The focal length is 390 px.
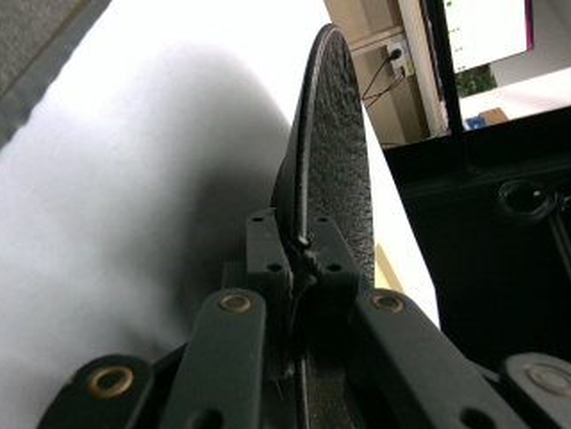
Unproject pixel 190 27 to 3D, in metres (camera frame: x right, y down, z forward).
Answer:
(-0.039, -0.077, 0.156)

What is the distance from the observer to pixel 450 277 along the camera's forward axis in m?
1.289

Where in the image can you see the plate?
[336, 134]

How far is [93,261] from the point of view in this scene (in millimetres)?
95

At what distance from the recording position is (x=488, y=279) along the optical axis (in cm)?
125.0

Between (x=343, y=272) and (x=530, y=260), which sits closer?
(x=343, y=272)

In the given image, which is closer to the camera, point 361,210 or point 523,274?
point 361,210

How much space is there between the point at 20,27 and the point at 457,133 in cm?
109.5

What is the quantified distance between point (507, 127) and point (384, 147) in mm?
415

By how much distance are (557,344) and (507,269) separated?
23.6cm

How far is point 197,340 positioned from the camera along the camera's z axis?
2.36 inches

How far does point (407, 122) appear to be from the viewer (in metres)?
1.447

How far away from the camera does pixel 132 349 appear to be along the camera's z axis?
0.104 m

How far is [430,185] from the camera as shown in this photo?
52.91 inches

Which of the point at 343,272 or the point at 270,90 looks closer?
the point at 343,272

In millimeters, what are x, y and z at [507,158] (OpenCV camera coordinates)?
(672, -171, 1229)

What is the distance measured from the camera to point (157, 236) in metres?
0.120

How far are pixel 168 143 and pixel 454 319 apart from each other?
130.6cm
